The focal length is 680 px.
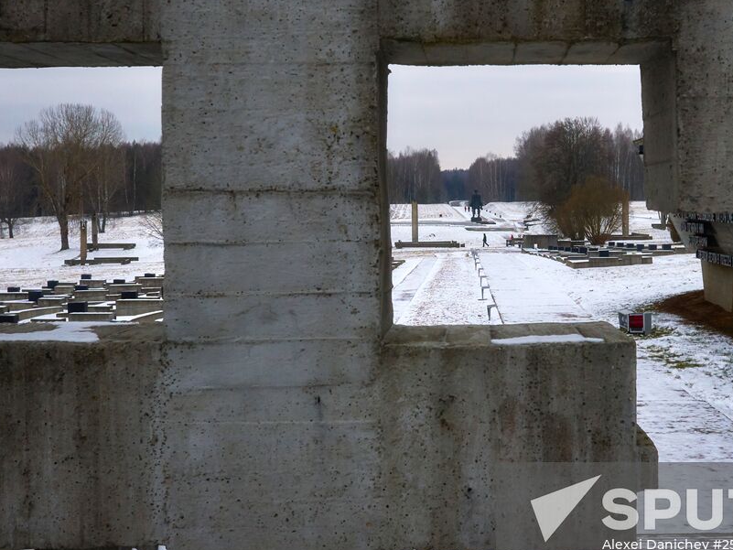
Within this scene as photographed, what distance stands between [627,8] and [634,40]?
17 cm

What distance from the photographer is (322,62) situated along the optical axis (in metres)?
3.39

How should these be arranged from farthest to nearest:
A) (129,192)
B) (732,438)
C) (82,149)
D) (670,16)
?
(129,192) → (82,149) → (732,438) → (670,16)

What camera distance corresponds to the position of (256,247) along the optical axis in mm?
3504

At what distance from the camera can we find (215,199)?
139 inches

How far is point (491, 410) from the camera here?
11.3 ft

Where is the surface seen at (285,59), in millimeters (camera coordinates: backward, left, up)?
(-3419, 401, 1094)

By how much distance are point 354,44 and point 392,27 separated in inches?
8.3

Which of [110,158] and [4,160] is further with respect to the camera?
[4,160]

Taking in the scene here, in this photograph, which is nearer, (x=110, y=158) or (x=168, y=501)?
(x=168, y=501)

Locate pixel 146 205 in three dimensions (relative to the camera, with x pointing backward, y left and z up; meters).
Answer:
(-71.98, 22.10, 7.32)

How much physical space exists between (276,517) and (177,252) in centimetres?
143

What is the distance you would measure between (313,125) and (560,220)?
42.3m

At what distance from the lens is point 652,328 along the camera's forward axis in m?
20.0

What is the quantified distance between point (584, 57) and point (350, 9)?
1.36 m

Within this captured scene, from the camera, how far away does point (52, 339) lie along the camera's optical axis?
3.82 meters

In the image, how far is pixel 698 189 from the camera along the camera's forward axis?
131 inches

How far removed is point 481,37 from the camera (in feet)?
10.9

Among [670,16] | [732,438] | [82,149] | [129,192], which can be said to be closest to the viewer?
[670,16]

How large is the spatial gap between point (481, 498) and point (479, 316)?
1572 cm

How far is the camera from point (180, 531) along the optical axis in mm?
3673

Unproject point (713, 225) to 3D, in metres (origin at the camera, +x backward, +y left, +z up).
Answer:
(-20.90, -11.37, 1.60)

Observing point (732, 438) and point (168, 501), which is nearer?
point (168, 501)
